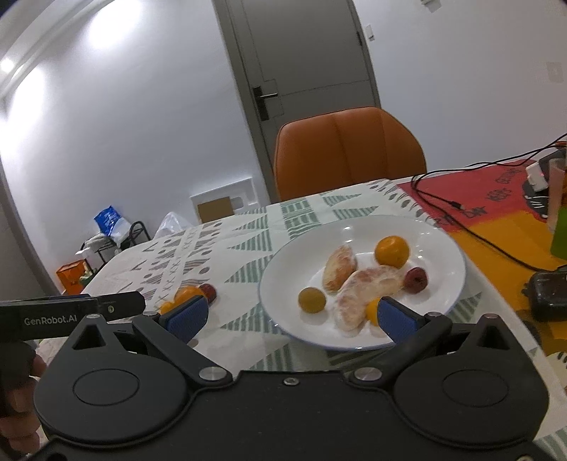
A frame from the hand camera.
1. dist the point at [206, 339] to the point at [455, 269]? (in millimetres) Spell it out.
two hundred sixty-one millimetres
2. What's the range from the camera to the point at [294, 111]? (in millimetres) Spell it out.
one thousand five hundred seventy-six millimetres
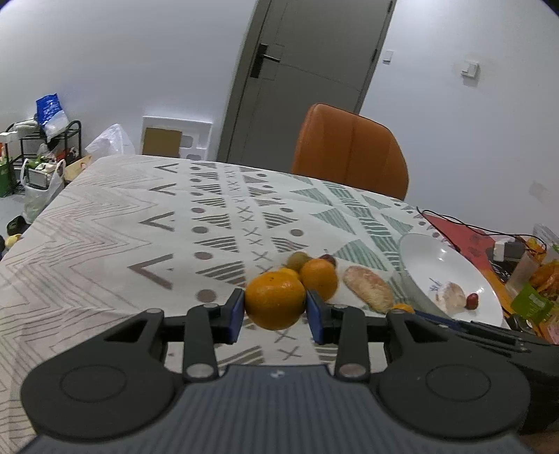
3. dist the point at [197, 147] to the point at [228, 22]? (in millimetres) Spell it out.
eight hundred forty-seven millimetres
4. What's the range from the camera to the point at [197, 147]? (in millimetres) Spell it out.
one thousand five hundred sixty-eight millimetres
